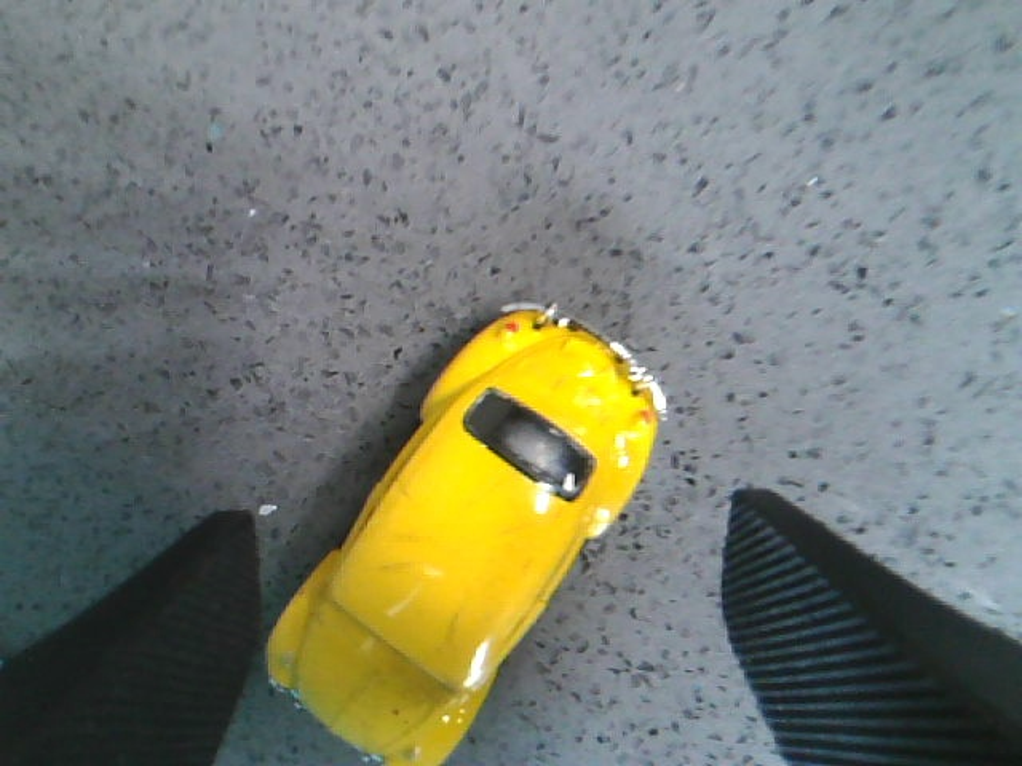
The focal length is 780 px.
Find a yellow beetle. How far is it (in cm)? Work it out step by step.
Location: (527, 455)
Edges: (330, 728), (603, 338)
Span in the image = sqrt((603 - 330)**2 + (728 - 338)**2) = 476 px
Physical span ~ 9.5 cm
Depth = focal length * physical span / span in the image = 780 * 9.5 / 476 = 15.6 cm
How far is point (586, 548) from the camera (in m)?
0.180
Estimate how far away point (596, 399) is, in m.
0.155
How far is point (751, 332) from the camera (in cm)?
16.9
